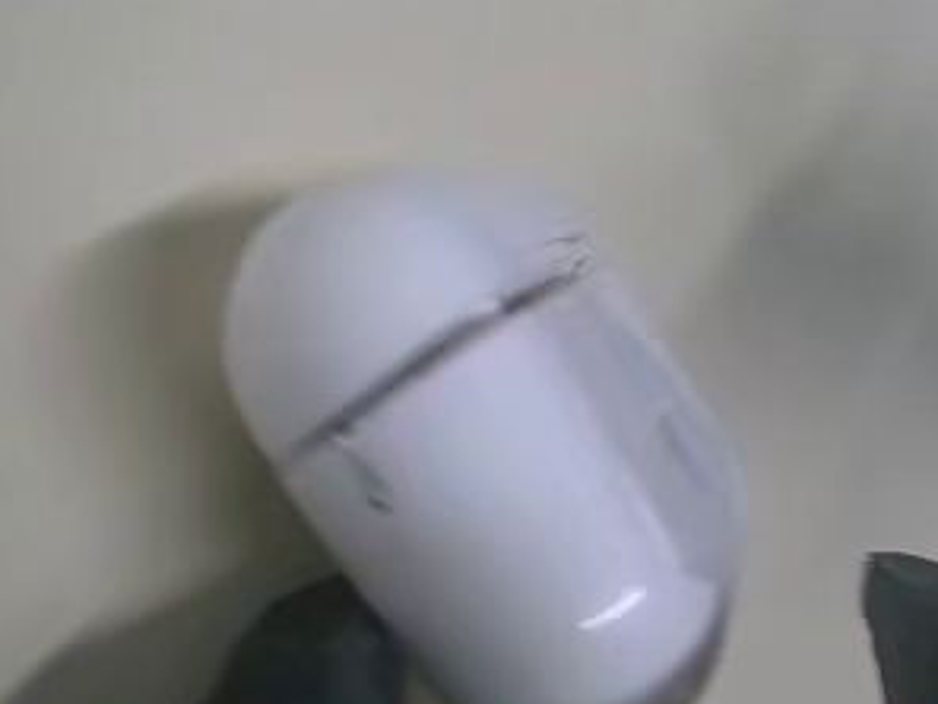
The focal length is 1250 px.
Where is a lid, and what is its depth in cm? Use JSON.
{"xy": [372, 271], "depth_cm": 7.6}
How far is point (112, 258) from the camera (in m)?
0.086
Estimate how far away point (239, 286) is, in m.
0.076
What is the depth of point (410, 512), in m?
0.075
